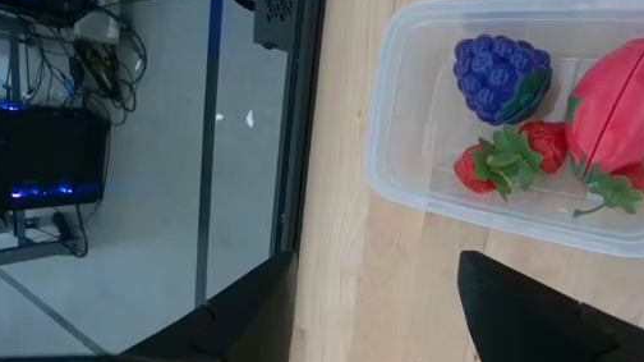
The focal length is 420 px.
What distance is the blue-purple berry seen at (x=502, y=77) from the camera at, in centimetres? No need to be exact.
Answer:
22 centimetres
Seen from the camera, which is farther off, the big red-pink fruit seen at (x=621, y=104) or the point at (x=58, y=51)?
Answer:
The point at (x=58, y=51)
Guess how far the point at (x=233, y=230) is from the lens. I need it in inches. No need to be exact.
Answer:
67 inches
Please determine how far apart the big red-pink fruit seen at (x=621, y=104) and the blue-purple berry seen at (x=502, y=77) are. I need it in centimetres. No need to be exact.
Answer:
6 centimetres
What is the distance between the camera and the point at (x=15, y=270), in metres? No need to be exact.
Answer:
3.15 metres
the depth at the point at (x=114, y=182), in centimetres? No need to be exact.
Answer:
224 centimetres
